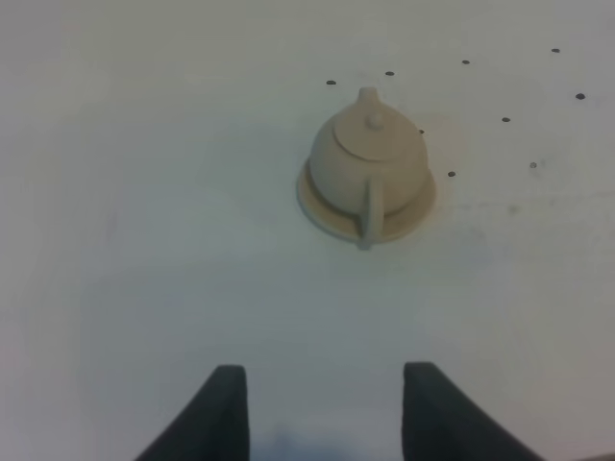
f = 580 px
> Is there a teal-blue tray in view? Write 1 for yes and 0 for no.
0
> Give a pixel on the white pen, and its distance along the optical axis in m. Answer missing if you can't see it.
missing
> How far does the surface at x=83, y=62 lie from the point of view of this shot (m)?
0.552
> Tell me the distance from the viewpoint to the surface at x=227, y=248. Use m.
0.429
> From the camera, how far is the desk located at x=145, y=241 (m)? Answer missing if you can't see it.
0.434
